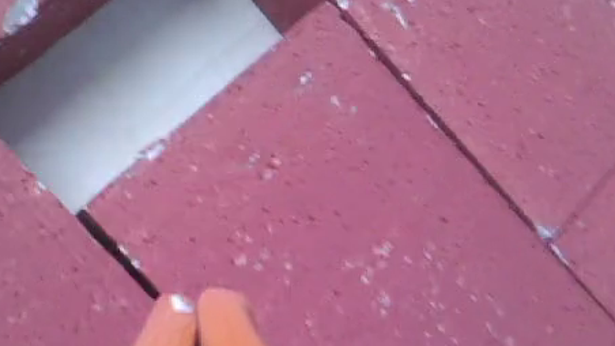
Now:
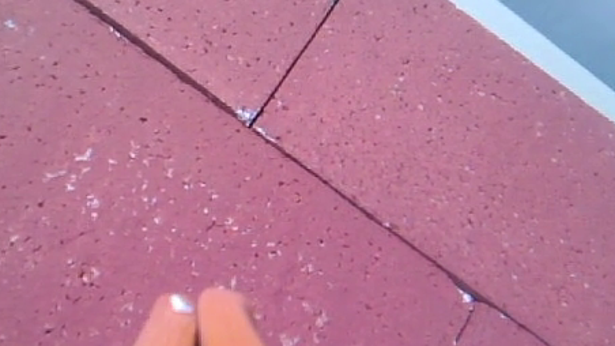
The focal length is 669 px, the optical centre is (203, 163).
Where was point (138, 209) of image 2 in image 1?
[425, 313]
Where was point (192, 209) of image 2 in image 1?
[476, 322]
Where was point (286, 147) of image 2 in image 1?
[579, 273]
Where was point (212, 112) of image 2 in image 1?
[513, 223]
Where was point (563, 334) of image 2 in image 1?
out of view
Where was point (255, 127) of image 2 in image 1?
[552, 246]
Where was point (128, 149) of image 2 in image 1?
[425, 249]
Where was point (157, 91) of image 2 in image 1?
[461, 193]
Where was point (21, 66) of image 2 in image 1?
[338, 147]
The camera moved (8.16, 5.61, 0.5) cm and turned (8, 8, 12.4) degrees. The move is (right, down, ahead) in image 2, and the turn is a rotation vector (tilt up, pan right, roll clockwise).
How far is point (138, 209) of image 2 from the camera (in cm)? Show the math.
In image 1: (425, 313)
Lens distortion: small
Without the rotation = (425, 313) rotated by (-8, -8, -12.4) degrees = (368, 364)
Disparity in x = 368 - 138 = 230 px
Pixels from centre = 368 - 203 = 165 px
Depth = (focal length * move right - pixels from centre * move ahead) / disparity = (669 * 8.16 - 165 * 0.5) / 230 = (5459.04 - 82.5) / 230 = 5376.54 / 230 = 23.4 cm
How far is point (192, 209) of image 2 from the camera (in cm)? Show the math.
In image 1: (476, 322)
Lens distortion: small
Without the rotation = (476, 322) rotated by (-8, -8, -12.4) degrees = (417, 361)
Disparity in x = 417 - 192 = 225 px
Pixels from centre = 417 - 203 = 214 px
Depth = (focal length * move right - pixels from centre * move ahead) / disparity = (669 * 8.16 - 214 * 0.5) / 225 = (5459.04 - 107) / 225 = 5352.04 / 225 = 23.8 cm
